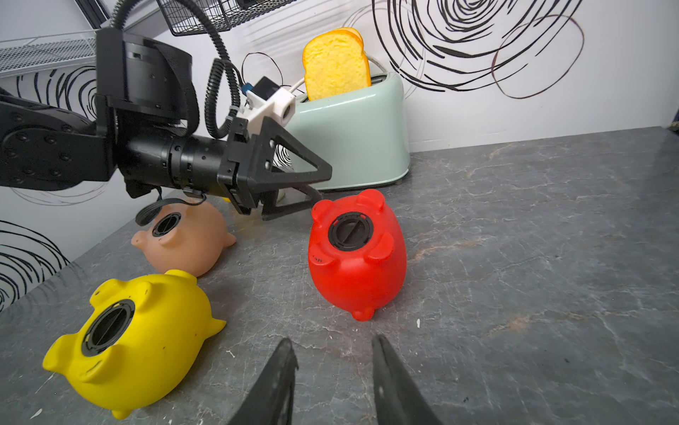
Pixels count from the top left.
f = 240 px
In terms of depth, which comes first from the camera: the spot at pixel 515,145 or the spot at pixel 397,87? the spot at pixel 397,87
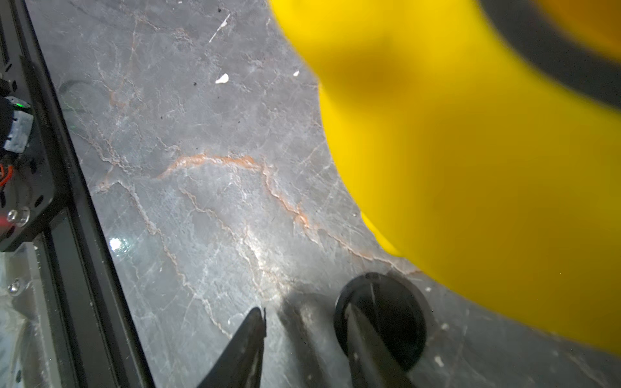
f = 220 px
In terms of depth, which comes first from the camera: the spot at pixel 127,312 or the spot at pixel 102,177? the spot at pixel 127,312
